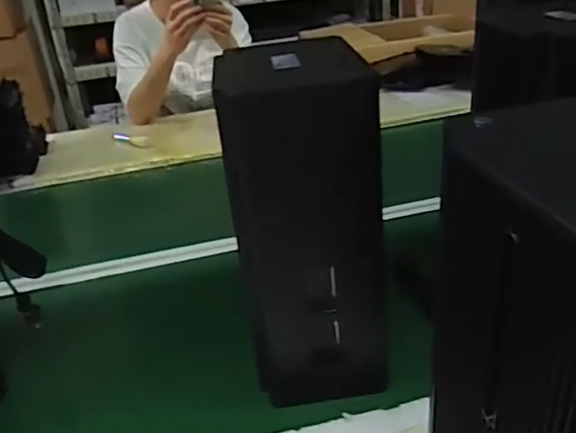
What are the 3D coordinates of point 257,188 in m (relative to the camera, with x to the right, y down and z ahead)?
(-0.027, -0.025, 0.522)

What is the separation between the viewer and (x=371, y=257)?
583mm

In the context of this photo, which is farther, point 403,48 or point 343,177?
point 403,48

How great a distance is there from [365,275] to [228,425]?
1.579 feet

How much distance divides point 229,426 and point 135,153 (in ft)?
2.325

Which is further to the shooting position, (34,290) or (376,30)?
(376,30)

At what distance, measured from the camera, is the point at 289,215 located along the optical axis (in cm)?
54.6

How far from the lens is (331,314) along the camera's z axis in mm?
598

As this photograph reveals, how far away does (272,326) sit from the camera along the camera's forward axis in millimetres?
590

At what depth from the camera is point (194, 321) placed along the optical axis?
0.955m

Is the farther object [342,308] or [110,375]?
[110,375]

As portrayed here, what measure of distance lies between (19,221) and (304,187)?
0.977 m

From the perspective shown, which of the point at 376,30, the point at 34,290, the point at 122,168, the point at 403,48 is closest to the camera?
the point at 34,290

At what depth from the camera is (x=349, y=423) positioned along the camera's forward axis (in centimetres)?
58.8

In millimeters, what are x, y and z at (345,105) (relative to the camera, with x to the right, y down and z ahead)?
(50, -95, 505)

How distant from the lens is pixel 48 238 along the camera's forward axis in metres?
1.329

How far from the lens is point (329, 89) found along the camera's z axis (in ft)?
1.629

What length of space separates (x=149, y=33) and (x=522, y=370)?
1525mm

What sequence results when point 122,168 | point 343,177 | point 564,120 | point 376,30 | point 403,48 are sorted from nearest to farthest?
1. point 564,120
2. point 343,177
3. point 122,168
4. point 403,48
5. point 376,30

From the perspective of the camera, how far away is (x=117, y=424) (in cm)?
91.3

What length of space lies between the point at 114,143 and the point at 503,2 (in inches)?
36.59

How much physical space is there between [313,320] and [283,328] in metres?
0.031

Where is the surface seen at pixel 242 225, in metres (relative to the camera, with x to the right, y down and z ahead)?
(-0.042, 0.009, 0.545)
